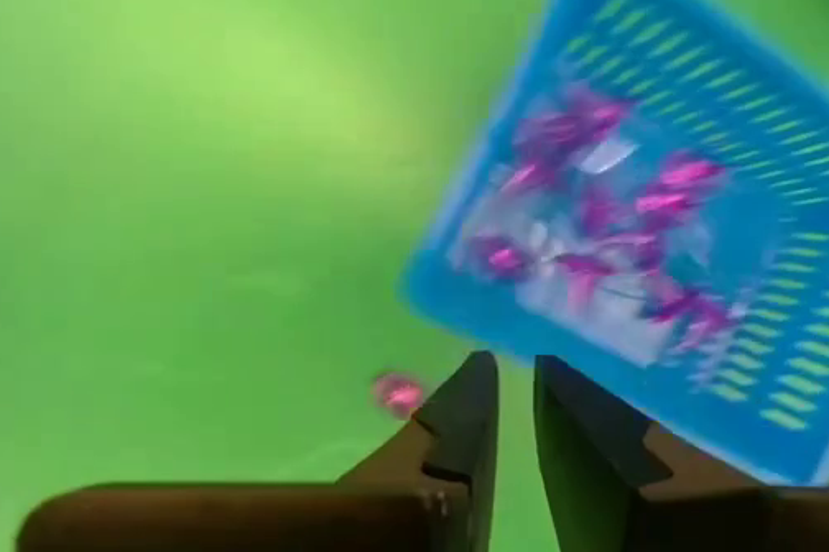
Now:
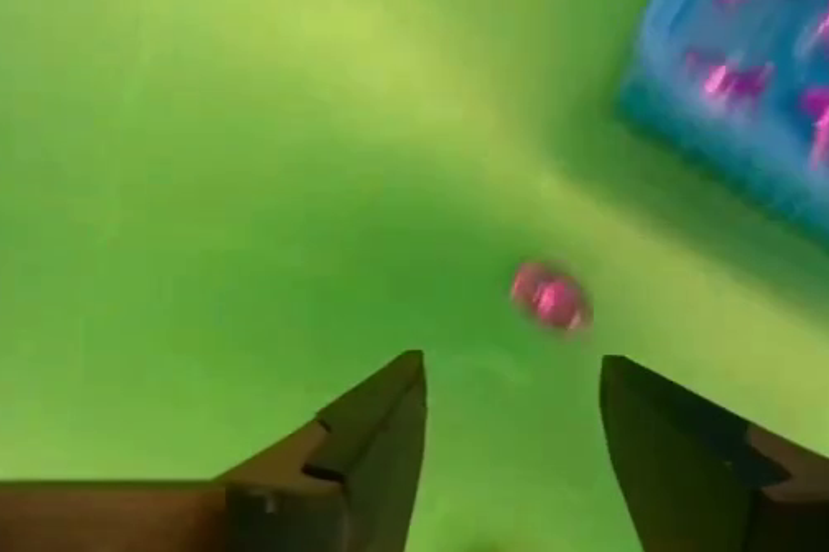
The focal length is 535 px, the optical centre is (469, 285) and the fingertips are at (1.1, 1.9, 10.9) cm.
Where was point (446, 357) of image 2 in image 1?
[321, 440]
